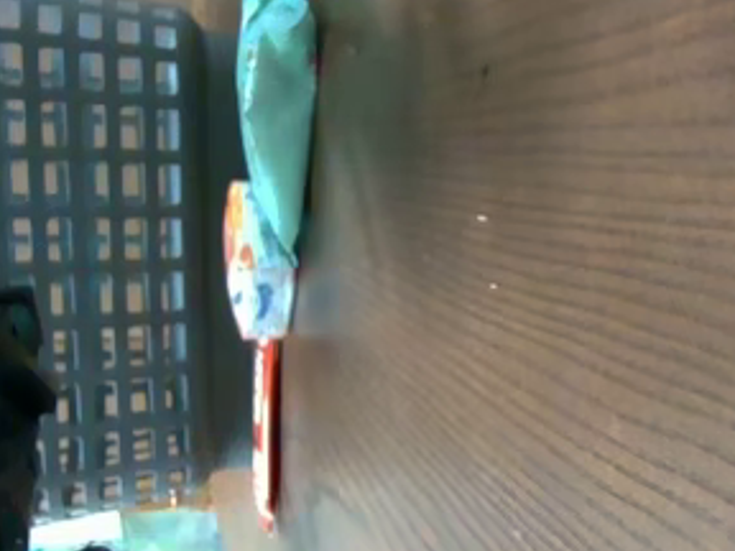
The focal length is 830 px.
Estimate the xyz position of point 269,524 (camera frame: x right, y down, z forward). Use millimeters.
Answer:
(-64, 167, 562)

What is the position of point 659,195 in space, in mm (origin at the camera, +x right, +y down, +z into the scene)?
(48, -13, 130)

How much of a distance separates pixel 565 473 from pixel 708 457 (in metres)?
0.05

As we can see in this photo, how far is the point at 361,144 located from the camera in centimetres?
31.5

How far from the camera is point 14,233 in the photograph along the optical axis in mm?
575

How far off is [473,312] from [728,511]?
103 mm

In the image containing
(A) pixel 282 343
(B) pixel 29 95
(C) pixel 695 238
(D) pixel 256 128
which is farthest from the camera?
(B) pixel 29 95

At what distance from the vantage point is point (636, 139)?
0.14m

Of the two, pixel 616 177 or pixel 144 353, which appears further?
pixel 144 353

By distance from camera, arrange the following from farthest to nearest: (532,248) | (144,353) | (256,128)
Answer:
(144,353) > (256,128) > (532,248)

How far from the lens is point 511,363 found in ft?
0.62

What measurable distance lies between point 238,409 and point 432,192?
432 millimetres

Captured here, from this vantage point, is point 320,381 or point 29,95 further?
point 29,95

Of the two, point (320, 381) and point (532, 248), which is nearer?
point (532, 248)

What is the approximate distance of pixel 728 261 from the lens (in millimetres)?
114

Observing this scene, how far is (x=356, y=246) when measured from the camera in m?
0.32

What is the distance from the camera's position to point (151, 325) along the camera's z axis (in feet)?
2.03

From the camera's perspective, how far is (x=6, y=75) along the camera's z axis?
564mm

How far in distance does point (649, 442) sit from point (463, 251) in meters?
0.09

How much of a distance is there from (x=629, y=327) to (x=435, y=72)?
11.8 cm

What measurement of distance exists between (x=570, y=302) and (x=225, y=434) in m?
0.53

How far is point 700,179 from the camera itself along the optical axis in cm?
12.0

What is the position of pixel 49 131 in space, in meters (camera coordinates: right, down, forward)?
(-0.201, -0.092, 0.576)
